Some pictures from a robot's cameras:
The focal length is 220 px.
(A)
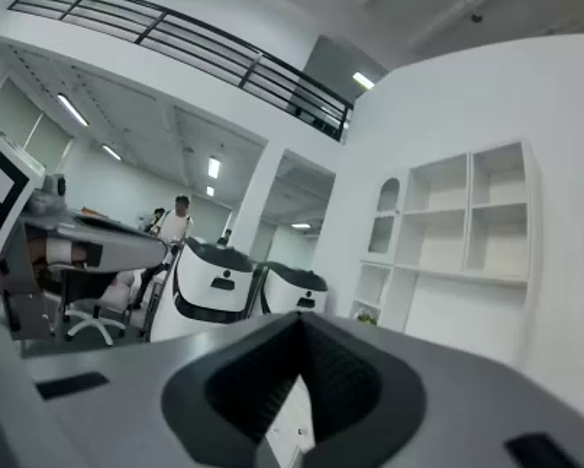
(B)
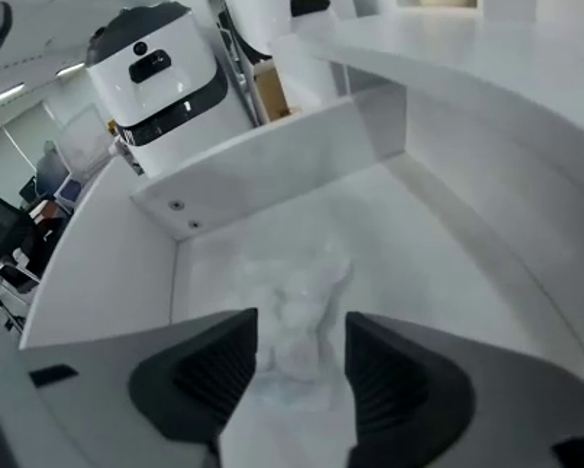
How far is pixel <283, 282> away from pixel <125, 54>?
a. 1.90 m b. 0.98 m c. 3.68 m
b
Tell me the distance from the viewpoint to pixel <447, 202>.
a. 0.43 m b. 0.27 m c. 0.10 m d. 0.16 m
d
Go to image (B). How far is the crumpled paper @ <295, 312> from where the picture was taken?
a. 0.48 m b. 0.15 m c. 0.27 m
b
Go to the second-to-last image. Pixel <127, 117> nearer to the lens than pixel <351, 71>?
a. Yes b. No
a
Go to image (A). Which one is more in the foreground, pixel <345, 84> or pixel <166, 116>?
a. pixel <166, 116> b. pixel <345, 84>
a
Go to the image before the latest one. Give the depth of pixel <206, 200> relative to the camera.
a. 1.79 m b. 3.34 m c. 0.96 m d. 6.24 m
d
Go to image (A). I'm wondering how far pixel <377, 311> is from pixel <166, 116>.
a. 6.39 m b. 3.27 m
b
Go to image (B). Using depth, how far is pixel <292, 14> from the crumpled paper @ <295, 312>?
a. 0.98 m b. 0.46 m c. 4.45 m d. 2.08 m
a
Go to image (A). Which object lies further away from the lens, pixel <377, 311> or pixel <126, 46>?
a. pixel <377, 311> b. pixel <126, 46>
b
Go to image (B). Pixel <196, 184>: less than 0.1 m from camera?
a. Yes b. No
b
